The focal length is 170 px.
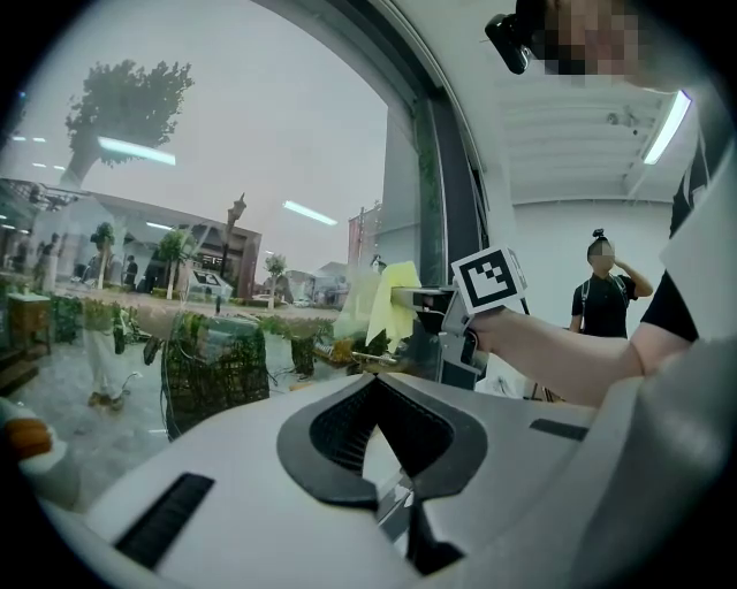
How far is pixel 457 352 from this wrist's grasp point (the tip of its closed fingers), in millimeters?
164

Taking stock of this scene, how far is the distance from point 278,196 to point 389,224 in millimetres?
402

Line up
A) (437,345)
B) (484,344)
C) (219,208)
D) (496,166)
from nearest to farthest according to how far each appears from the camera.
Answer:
(484,344) < (219,208) < (437,345) < (496,166)

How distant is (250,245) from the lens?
1.158ft

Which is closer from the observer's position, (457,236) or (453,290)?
(453,290)

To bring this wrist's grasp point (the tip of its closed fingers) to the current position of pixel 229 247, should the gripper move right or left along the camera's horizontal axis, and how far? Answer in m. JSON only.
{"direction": "left", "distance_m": 0.320}

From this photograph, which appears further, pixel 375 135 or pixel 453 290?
pixel 375 135

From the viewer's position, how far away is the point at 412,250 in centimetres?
66.1

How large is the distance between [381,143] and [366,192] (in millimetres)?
319

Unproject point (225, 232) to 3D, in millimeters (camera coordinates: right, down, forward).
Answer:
(-322, -131, 314)

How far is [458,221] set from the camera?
1.915 ft

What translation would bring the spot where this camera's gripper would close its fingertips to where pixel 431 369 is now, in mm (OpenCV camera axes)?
(214, 229, 459)

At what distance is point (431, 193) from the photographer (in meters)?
0.658

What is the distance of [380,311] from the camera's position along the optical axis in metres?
0.291

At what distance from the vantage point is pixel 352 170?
551 mm

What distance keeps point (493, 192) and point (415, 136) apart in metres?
1.055

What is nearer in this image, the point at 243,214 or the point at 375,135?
the point at 243,214

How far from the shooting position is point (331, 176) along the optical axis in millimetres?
497

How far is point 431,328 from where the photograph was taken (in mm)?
266

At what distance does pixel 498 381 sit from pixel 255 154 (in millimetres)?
1863

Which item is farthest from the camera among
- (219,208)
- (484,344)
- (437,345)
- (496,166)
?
(496,166)

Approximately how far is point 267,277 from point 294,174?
307 millimetres

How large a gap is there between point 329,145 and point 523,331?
71.7 cm

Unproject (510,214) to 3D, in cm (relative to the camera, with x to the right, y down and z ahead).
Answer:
(126.4, -68.4, 122.1)

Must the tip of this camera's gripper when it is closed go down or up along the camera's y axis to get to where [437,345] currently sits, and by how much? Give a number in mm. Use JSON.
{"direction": "down", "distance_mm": 139}

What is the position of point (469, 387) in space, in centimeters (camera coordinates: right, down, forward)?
(33.4, 32.1, 48.8)

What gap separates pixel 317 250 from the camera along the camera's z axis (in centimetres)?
46.2
